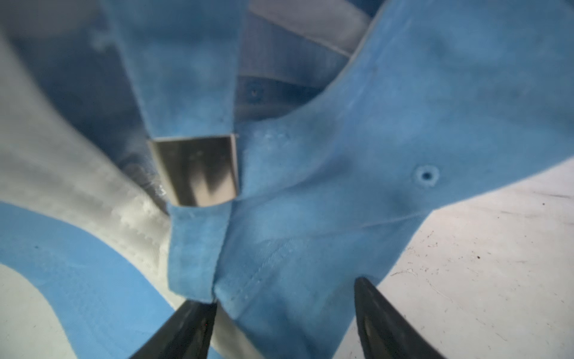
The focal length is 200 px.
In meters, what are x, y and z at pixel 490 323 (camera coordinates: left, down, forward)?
(-0.180, 0.120, 0.174)

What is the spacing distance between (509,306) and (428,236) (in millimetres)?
80

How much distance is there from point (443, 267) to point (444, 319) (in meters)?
0.04

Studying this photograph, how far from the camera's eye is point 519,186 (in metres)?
0.25

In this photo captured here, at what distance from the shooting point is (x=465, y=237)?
21.3 centimetres

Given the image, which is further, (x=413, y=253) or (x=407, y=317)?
(x=413, y=253)

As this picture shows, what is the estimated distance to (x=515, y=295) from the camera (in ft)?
0.62

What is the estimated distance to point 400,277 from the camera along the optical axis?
0.19 metres

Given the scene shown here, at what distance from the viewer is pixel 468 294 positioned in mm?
185

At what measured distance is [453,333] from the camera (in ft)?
0.55

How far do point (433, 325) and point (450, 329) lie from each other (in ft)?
0.05

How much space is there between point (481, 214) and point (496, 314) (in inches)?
3.83

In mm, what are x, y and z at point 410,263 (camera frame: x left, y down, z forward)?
(-123, 80, 194)

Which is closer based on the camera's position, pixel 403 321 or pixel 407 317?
pixel 403 321

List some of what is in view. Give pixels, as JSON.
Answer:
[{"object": "metal buckle", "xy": [196, 170]}, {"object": "strap", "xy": [192, 248]}]

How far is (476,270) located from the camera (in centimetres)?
19.6

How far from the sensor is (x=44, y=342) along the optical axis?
129 mm

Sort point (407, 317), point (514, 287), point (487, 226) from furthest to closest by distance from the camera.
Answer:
1. point (487, 226)
2. point (514, 287)
3. point (407, 317)
